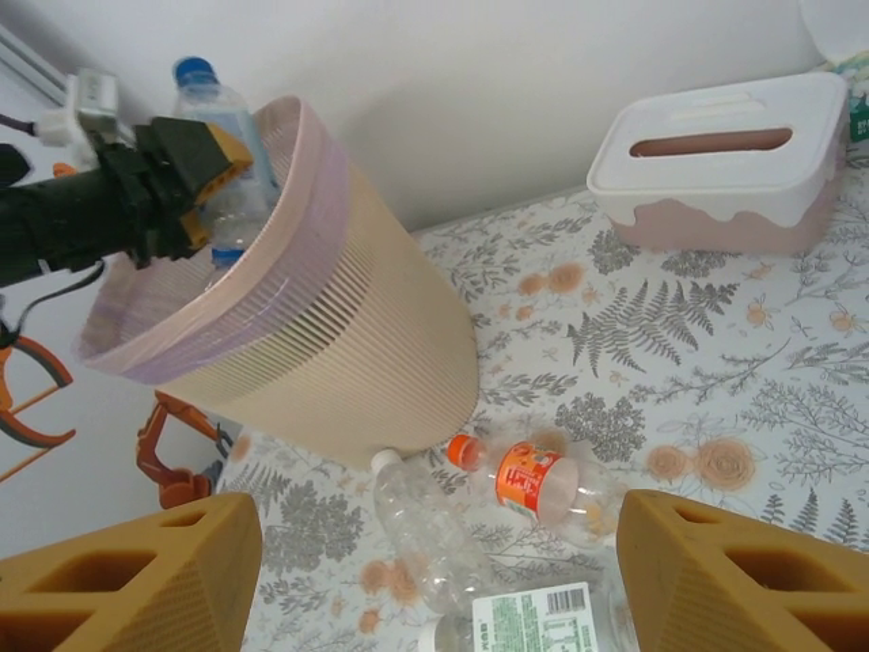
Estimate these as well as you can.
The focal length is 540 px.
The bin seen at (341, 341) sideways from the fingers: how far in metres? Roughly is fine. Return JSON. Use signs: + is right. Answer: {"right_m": -0.08}
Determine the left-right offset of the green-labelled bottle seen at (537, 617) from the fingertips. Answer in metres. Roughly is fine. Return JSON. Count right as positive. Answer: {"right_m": 0.07}
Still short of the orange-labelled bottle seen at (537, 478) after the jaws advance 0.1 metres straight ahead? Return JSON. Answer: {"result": true}
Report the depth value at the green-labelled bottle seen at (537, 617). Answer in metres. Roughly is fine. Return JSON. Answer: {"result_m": 0.38}
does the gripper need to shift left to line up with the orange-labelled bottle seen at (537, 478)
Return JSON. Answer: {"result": false}
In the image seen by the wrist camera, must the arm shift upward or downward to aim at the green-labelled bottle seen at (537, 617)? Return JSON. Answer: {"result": "down"}
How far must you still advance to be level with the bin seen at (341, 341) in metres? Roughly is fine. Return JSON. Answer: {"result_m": 0.31}
